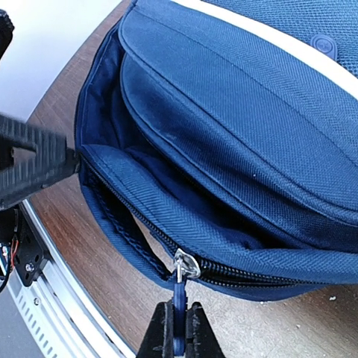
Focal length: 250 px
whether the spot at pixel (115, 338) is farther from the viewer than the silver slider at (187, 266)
Yes

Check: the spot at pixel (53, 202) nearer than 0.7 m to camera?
Yes

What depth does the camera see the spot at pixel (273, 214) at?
Around 0.095 m

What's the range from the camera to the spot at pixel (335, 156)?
Around 0.083 m

